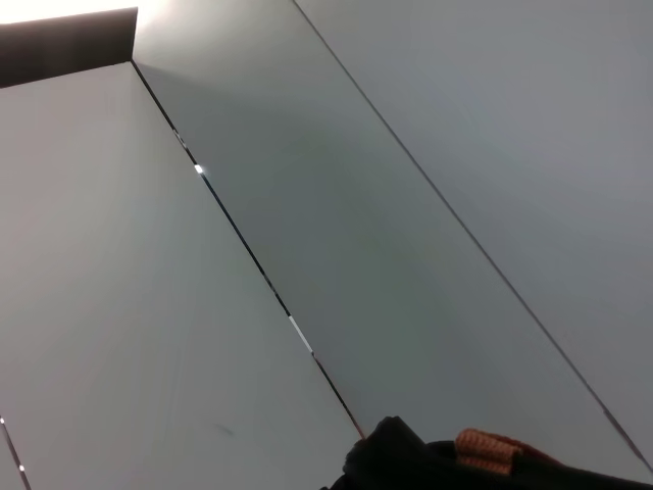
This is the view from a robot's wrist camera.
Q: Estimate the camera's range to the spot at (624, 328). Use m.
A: 0.499 m from the camera.
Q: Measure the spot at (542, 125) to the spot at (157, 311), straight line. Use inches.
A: Roughly 22.9 in in a straight line.
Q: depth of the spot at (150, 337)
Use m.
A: Estimated at 0.843 m.
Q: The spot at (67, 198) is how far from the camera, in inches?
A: The depth is 35.8 in.
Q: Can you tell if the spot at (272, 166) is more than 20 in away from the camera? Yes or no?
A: Yes
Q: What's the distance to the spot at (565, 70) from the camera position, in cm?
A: Depth: 47.1 cm.
